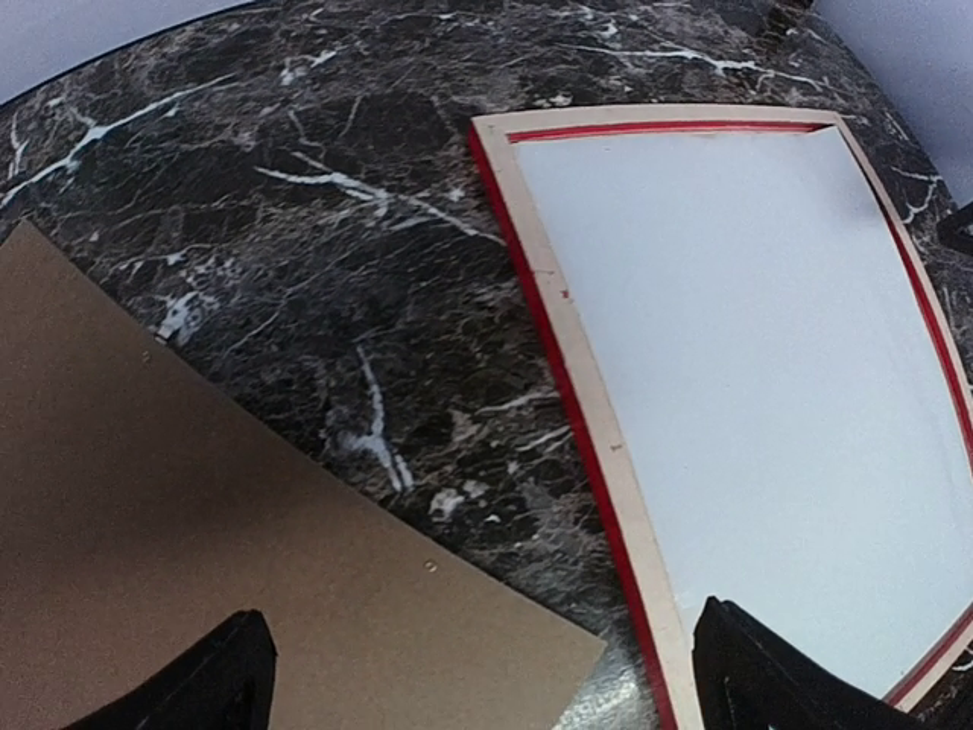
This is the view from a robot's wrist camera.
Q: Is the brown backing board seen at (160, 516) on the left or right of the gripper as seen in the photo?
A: left
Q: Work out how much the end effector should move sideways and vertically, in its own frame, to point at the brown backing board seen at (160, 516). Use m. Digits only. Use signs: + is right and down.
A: [-0.146, 0.058]
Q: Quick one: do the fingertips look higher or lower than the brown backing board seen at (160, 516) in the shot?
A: lower
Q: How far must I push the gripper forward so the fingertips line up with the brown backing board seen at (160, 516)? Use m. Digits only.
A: 0.094
